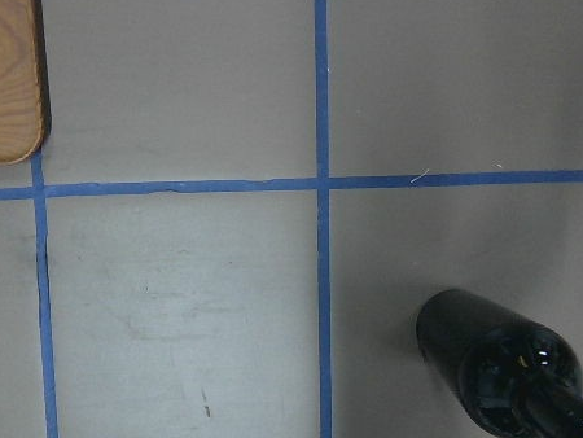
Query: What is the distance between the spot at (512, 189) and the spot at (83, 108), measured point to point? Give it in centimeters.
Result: approximately 36 centimeters
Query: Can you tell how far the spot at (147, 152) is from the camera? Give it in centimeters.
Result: approximately 50 centimeters
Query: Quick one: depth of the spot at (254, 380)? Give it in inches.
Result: approximately 20 inches
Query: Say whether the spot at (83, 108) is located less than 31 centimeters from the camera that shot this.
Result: no
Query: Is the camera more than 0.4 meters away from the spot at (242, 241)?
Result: yes
